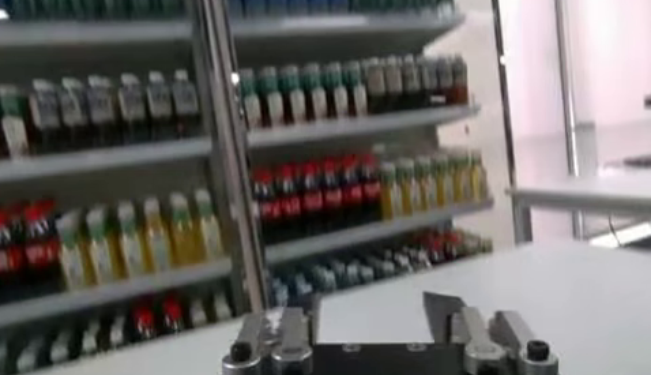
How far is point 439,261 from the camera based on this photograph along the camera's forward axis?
158.4 centimetres

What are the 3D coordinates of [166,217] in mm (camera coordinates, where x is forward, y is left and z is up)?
(1328, 459, -88)

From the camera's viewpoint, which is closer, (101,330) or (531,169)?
(101,330)

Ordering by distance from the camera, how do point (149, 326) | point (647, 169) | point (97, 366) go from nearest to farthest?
1. point (97, 366)
2. point (149, 326)
3. point (647, 169)

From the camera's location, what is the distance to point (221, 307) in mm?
1362

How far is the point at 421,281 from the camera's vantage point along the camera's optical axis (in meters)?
0.71

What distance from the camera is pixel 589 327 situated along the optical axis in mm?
489

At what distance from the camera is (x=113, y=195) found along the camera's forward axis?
1510mm

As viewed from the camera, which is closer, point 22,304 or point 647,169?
point 22,304

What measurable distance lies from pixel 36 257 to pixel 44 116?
1.193ft

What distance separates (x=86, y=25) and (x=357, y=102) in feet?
2.65

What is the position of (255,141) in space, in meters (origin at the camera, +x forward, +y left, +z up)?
(1.368, 0.209, 0.139)

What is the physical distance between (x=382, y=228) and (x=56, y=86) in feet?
3.36

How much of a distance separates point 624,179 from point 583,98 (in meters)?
1.45

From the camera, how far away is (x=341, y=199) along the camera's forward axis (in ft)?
4.80

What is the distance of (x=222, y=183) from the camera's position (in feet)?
4.24

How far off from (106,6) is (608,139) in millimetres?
2695

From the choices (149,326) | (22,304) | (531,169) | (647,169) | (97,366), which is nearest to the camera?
(97,366)

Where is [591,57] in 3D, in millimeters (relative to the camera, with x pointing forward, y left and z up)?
(2551, -1562, 757)

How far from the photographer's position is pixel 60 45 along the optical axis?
49.61 inches

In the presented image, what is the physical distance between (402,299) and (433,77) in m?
1.14

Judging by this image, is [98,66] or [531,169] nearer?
[98,66]

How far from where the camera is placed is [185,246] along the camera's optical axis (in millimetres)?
1315
